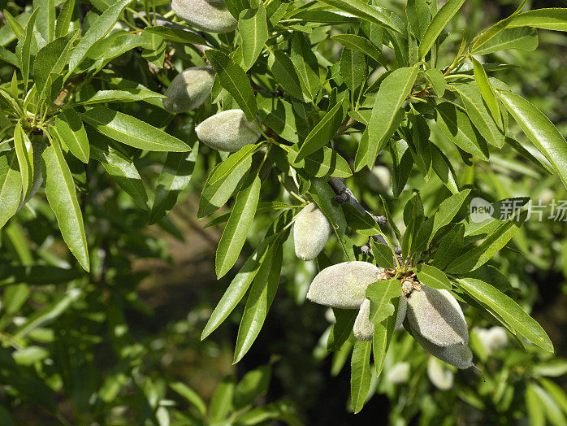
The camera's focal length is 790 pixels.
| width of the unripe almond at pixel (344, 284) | 2.2 cm |
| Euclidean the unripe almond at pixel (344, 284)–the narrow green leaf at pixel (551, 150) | 11.1 cm |
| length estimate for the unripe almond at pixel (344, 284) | 3.7 cm |
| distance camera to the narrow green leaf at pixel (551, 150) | 35.0 cm |
